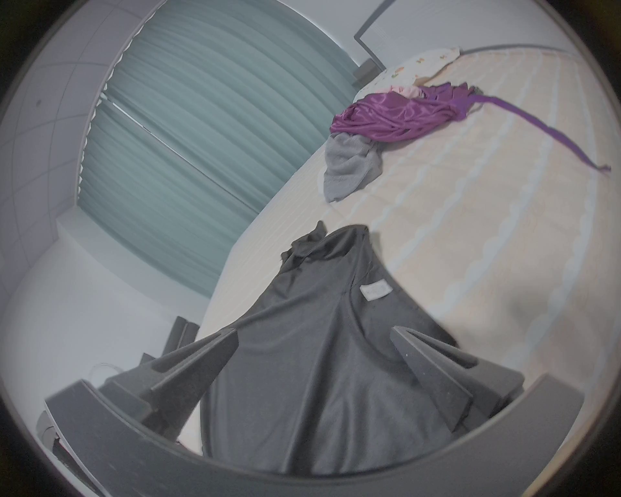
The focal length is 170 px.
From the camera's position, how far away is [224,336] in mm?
77

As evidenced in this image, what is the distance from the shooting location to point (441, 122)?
224 millimetres

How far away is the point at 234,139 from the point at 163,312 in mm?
2292

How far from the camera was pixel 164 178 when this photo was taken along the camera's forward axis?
4.236 ft

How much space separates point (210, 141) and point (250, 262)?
1.315m

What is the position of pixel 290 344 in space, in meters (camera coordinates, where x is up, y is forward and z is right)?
(-0.146, 0.235, -0.030)

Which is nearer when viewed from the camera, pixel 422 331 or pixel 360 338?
pixel 422 331

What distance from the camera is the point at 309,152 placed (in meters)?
1.404

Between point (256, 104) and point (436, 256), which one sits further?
point (256, 104)

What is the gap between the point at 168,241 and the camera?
1688 millimetres

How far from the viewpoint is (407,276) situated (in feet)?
0.541

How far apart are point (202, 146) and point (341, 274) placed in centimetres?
171.3

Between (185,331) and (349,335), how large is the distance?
252.6 centimetres

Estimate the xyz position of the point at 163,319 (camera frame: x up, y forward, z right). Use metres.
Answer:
(-0.988, 1.768, -2.052)

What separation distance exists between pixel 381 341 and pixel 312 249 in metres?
0.166

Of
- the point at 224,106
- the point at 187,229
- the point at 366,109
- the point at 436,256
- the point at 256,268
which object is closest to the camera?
the point at 436,256

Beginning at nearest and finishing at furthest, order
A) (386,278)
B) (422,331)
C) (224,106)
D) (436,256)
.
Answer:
(422,331)
(436,256)
(386,278)
(224,106)

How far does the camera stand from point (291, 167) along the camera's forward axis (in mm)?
1464

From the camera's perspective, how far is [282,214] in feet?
2.355

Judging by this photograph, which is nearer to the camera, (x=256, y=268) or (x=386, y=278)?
(x=386, y=278)

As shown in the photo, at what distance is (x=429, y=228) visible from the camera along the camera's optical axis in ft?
0.563

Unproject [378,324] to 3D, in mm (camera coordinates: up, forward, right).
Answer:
(-79, 159, 72)
